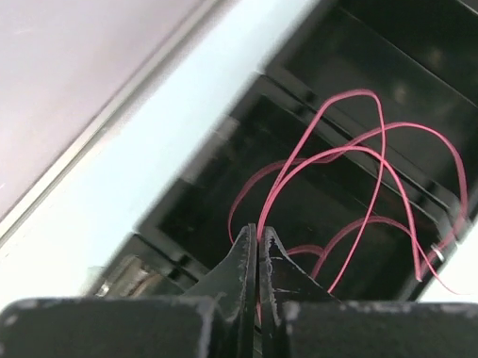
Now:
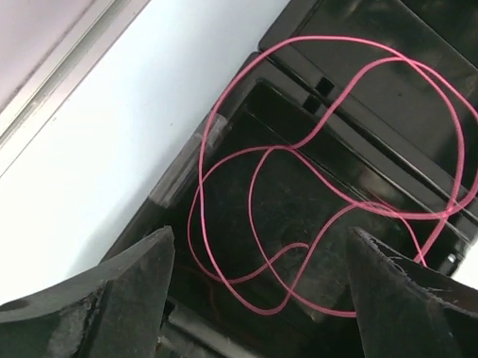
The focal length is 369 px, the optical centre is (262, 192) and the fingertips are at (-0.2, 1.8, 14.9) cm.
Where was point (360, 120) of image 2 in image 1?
[341, 123]
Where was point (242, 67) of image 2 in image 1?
[249, 84]
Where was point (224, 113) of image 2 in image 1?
[236, 116]
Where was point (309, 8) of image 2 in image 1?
[300, 43]
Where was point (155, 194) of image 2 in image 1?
[184, 175]
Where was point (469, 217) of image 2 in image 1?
[435, 201]
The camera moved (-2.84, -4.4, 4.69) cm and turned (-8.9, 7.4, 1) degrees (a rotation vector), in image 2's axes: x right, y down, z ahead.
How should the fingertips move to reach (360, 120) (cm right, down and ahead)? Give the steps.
Same point in image 1: (341, 123)
Lens distortion: small
Without the rotation = (341, 123) rotated by (8.9, -7.4, -1) degrees = (293, 62)
Disparity in x = 293 − 360 = -67 px
Pixels from centre = 293 − 262 = 31 px
Depth = (focal length × move right − pixels from centre × move ahead) / disparity = (369 × (-2.84) − 31 × 4.69) / (-67) = (-1047.96 − 145.39) / (-67) = -1193.35 / (-67) = 17.8 cm
Right of the camera = (x − centre x) × depth / focal length = (360 − 262) × 17.8 / 369 = 4.7 cm
Down from the camera = (y − centre y) × depth / focal length = (120 − 192) × 17.8 / 369 = -3.5 cm
Offset = (right, down, depth) − fingertips = (4.7, -3.5, 17.8) − (-0.2, 1.8, 14.9) = (4.9, -5.3, 2.9) cm
Between the fingers? no
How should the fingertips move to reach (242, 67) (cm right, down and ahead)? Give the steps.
Same point in image 1: (249, 84)
Lens distortion: small
Without the rotation = (249, 84) rotated by (8.9, -7.4, -1) degrees = (196, 17)
Disparity in y = 17 − 67 = -50 px
Pixels from centre = 17 − 192 = -175 px
Depth = (focal length × move down − pixels from centre × move ahead) / disparity = (369 × (-4.4) − (-175) × 4.69) / (-50) = (-1623.6 − (-820.75)) / (-50) = -802.85 / (-50) = 16.1 cm
Right of the camera = (x − centre x) × depth / focal length = (242 − 262) × 16.1 / 369 = -0.9 cm
Down from the camera = (y − centre y) × depth / focal length = (67 − 192) × 16.1 / 369 = -5.5 cm
Offset = (right, down, depth) − fingertips = (-0.9, -5.5, 16.1) − (-0.2, 1.8, 14.9) = (-0.7, -7.3, 1.2) cm
Between the fingers? no
